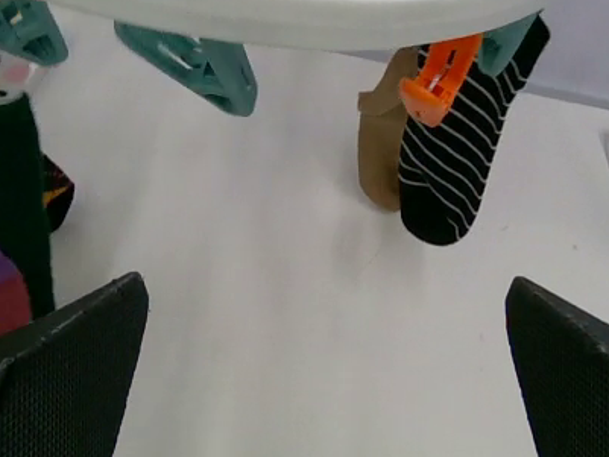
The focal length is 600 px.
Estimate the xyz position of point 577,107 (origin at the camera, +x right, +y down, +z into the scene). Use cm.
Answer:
(30.5, -13.5, 64.3)

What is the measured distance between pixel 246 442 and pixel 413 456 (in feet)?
0.387

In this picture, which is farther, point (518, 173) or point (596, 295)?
point (518, 173)

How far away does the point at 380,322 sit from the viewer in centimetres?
47.1

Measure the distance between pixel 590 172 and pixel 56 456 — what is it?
0.598 m

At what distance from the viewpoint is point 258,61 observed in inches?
24.02

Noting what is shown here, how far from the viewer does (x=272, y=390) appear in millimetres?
432

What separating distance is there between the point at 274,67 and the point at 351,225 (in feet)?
0.656

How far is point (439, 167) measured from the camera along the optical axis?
34.8 centimetres

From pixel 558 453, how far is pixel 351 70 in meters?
0.550

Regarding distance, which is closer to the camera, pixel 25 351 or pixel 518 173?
pixel 25 351

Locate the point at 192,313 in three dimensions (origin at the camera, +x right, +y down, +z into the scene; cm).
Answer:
(-8.4, 6.4, 45.5)

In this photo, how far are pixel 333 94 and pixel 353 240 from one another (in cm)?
17.2

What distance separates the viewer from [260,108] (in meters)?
0.575

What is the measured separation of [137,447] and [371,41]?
33.8cm

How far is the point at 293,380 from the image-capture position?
0.438 m

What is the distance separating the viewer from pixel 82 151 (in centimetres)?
52.2

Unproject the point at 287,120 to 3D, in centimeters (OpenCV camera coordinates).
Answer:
(-1.5, -10.4, 57.2)

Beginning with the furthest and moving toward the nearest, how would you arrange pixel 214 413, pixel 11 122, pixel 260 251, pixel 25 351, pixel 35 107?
1. pixel 35 107
2. pixel 260 251
3. pixel 214 413
4. pixel 11 122
5. pixel 25 351

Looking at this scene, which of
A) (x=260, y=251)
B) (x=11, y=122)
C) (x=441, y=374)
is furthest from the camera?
(x=260, y=251)

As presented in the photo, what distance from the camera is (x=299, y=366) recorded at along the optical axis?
1.457 feet

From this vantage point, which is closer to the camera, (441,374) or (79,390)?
(79,390)

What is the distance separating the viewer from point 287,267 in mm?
487
